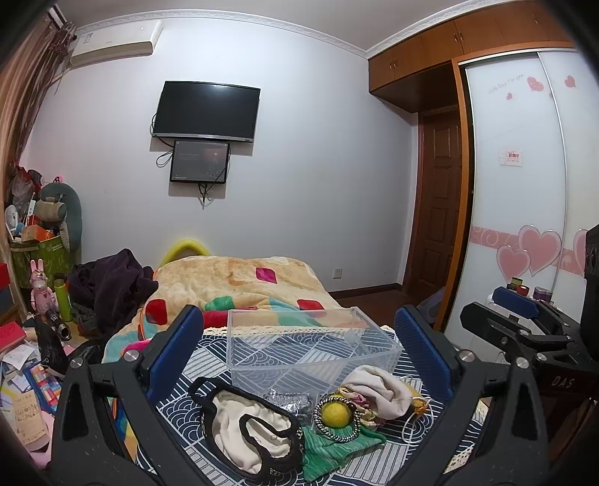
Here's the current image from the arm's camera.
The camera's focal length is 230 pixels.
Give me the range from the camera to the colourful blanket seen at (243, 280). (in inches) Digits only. 32.1
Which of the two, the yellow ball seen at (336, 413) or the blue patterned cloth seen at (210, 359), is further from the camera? blue patterned cloth
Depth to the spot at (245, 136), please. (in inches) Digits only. 56.8
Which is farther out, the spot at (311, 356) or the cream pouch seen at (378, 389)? spot at (311, 356)
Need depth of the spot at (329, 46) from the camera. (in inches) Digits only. 61.8
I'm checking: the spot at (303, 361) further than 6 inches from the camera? yes
